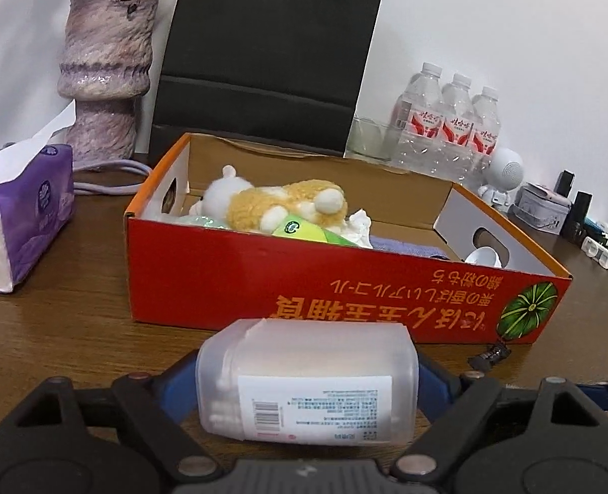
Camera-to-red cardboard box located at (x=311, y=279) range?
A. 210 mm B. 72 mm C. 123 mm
A.
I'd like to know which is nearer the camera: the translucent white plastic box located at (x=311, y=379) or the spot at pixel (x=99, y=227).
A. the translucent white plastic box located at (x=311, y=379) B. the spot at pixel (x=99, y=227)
A.
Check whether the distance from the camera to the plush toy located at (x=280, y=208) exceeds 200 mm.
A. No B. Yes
B.
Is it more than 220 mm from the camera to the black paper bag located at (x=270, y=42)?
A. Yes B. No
A.
